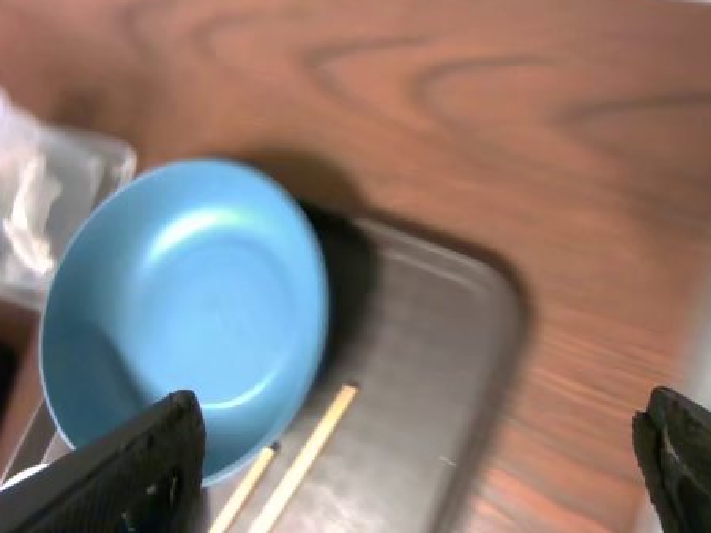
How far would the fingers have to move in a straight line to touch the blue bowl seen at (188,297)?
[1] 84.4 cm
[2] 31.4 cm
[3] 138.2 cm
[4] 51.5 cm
[2]

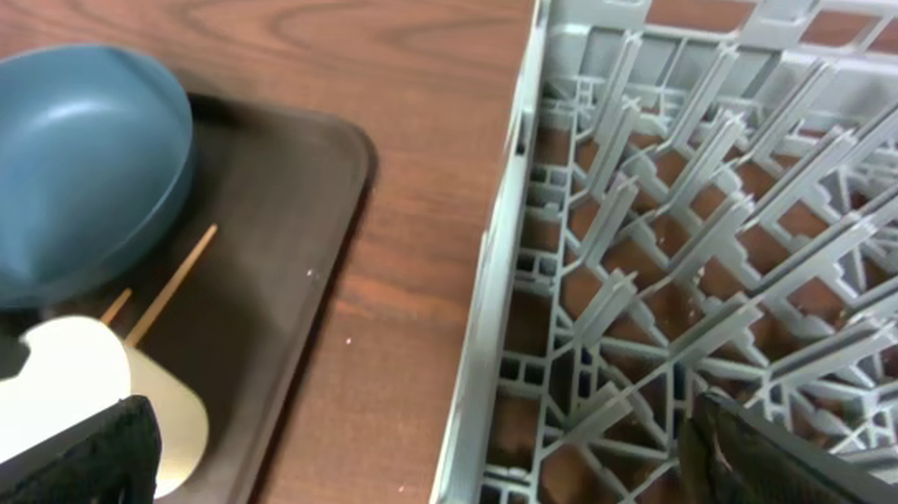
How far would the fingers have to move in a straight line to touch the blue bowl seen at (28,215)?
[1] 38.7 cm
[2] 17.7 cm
[1]

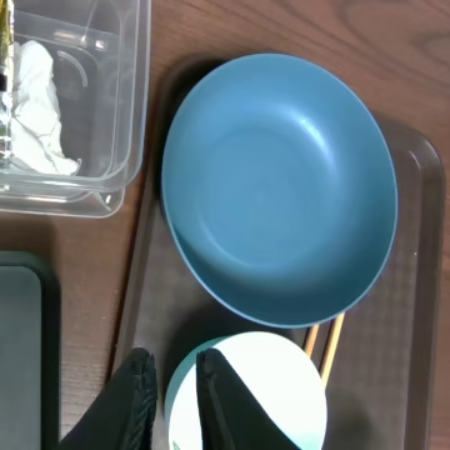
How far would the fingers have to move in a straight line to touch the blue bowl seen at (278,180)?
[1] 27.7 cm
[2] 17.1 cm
[1]

